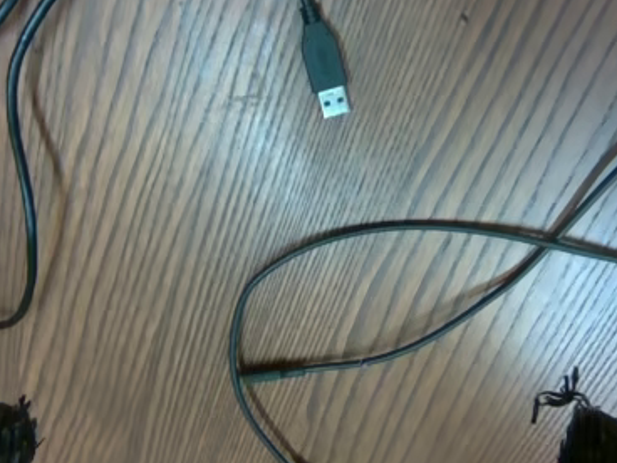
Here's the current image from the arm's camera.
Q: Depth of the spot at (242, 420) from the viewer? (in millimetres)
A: Around 315 mm.
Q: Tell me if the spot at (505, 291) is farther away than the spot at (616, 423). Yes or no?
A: Yes.
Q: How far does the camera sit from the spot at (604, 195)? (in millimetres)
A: Around 249 mm.
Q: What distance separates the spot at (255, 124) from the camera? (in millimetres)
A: Around 252 mm.
